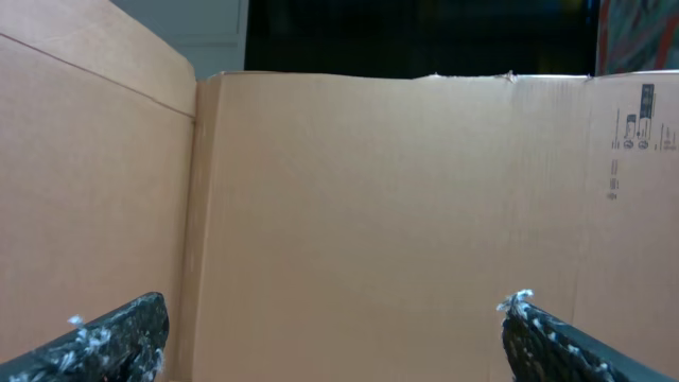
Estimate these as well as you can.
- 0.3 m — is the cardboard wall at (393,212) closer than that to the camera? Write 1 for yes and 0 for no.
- 0
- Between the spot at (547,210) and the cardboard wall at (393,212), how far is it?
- 0.31 m
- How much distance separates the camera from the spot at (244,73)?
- 0.83 m
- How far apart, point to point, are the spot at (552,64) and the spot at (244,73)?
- 2.35 m
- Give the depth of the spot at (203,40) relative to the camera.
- 2.76 m
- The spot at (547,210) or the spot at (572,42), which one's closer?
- the spot at (547,210)
